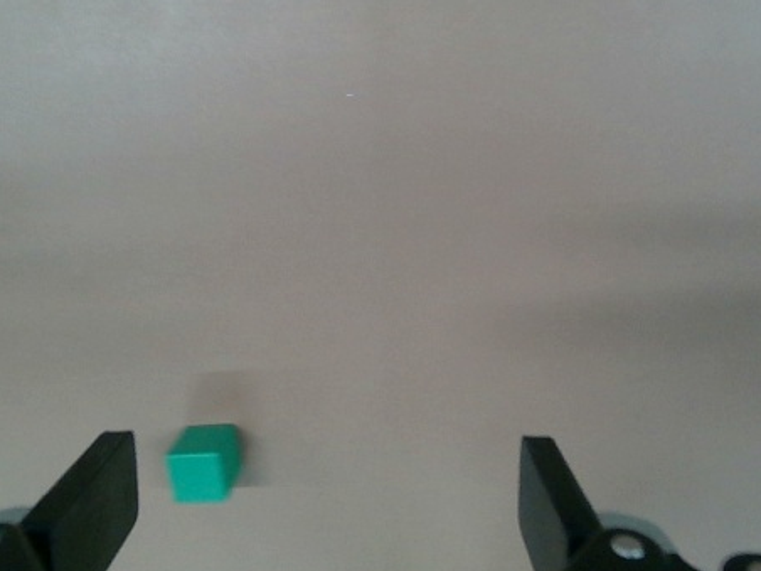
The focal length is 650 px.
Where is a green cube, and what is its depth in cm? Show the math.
Position in the image: (202, 457)
Edge pixels: (203, 425), (203, 501)
Apparent span = 501 - 425 = 76 px
Real span ≈ 6.7 cm
Distance = focal length · real span / apparent span = 650 · 6.7 / 76 = 57.3 cm
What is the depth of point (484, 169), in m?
0.55
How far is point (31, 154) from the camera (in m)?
0.57
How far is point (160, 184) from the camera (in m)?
0.57
